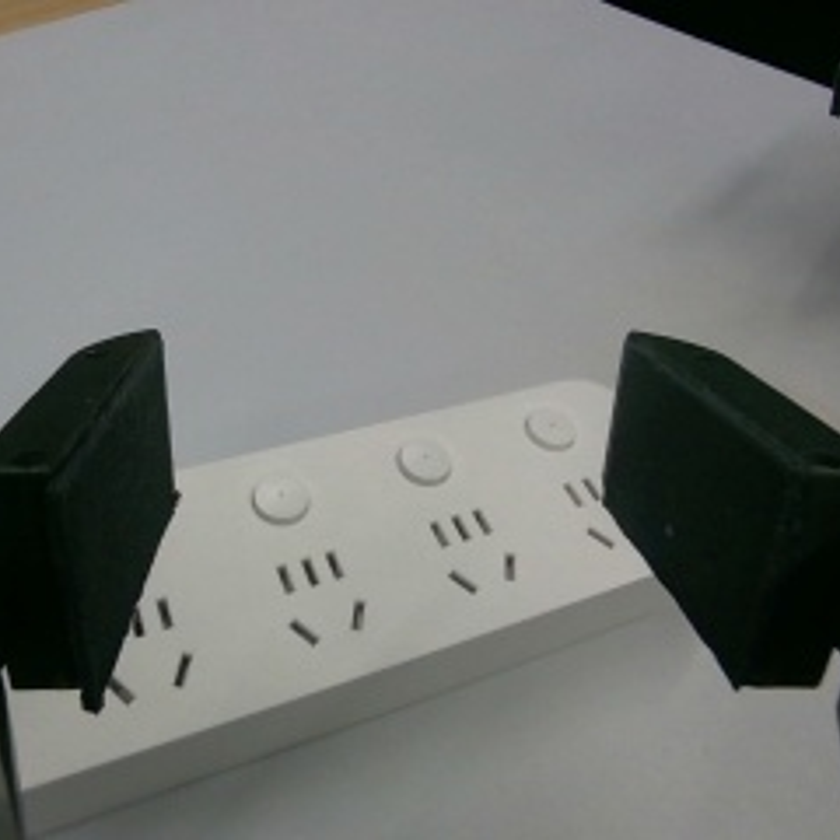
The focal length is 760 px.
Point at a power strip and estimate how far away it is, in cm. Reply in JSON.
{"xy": [393, 554], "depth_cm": 19.2}
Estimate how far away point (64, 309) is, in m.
0.280
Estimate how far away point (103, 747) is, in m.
0.155
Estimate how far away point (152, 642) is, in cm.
17.0
